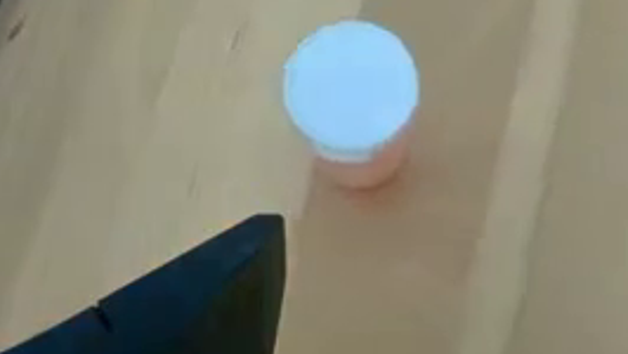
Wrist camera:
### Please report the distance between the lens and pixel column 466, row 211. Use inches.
The depth of pixel column 466, row 211 is 7.9 in.

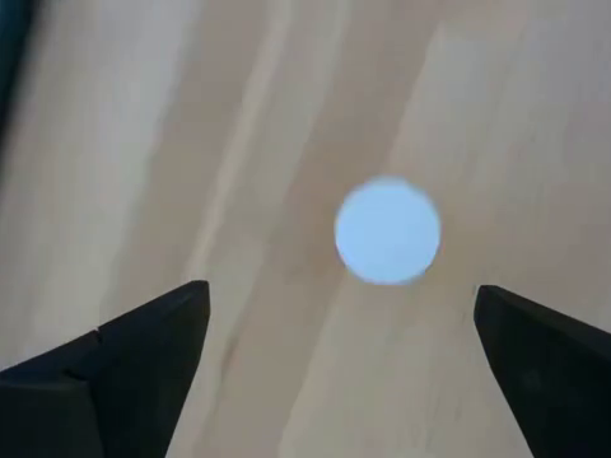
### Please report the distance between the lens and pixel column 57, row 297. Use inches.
The depth of pixel column 57, row 297 is 10.7 in.

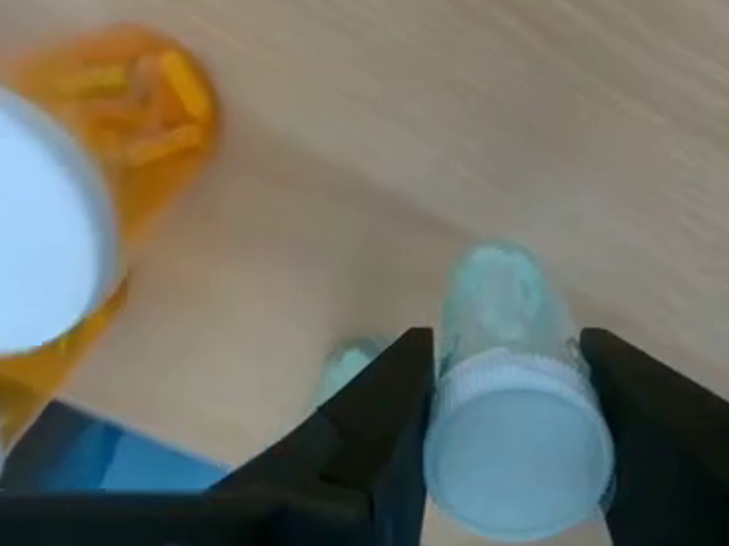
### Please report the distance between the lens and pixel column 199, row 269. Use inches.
The depth of pixel column 199, row 269 is 7.4 in.

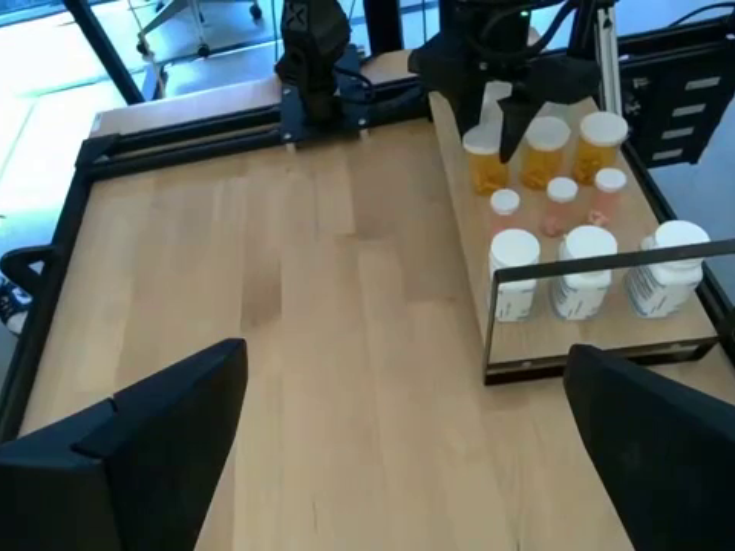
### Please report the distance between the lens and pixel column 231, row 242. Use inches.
The depth of pixel column 231, row 242 is 24.9 in.

